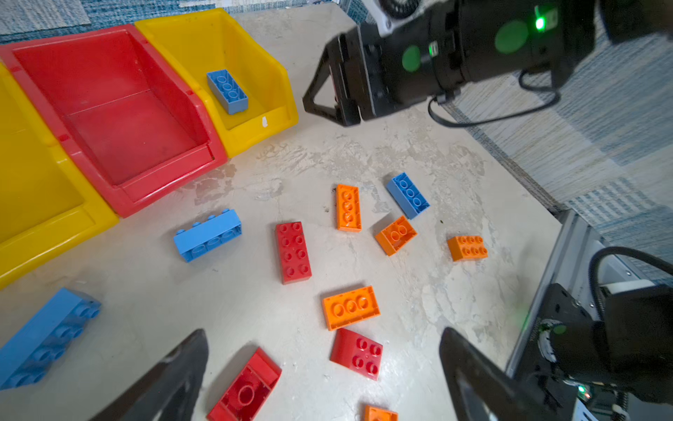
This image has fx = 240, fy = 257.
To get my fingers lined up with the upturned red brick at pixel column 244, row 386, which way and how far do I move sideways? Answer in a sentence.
To be in line with the upturned red brick at pixel column 244, row 386, the fingertips should slide 2.8 inches to the left.
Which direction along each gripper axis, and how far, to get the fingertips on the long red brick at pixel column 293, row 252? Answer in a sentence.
It's 1.4 inches to the left, 3.2 inches down and 6.1 inches forward in the gripper's frame.
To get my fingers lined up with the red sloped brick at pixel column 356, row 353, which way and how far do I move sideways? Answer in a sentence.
To be in line with the red sloped brick at pixel column 356, row 353, the fingertips should slide 1.3 inches to the right.
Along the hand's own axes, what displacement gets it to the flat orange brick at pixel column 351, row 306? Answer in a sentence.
The gripper should go 1.2 inches to the right, 5.3 inches down and 5.1 inches forward.
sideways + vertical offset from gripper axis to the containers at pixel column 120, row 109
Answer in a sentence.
The gripper should go 10.3 inches to the left and 2.1 inches up.
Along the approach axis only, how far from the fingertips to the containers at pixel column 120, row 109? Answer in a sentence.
The along-axis distance from the fingertips to the containers at pixel column 120, row 109 works out to 10.1 inches.
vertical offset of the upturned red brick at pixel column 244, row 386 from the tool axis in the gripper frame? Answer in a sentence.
The end-effector-frame vertical offset from the gripper line to the upturned red brick at pixel column 244, row 386 comes out to 5.4 inches down.
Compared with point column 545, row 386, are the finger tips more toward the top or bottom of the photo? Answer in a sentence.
The finger tips are closer to the top edge than point column 545, row 386.
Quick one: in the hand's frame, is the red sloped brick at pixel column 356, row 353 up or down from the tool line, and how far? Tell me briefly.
It's 5.9 inches down.
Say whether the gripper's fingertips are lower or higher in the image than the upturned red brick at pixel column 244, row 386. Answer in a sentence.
In the image, the gripper's fingertips appear higher than the upturned red brick at pixel column 244, row 386.
